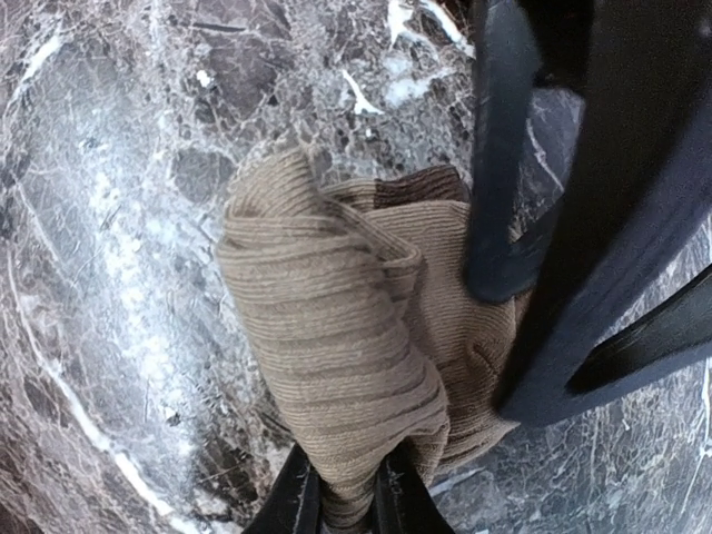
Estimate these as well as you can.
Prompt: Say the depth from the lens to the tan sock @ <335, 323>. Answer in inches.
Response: About 2.7 inches

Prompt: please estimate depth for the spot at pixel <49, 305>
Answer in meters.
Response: About 0.088 meters

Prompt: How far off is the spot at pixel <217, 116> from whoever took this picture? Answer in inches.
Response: About 3.9 inches

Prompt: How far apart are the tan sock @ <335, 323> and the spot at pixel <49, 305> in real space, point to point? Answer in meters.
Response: About 0.087 meters

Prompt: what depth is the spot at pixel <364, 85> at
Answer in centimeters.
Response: About 10.6 centimeters

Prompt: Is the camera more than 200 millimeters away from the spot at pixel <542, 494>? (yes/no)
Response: No

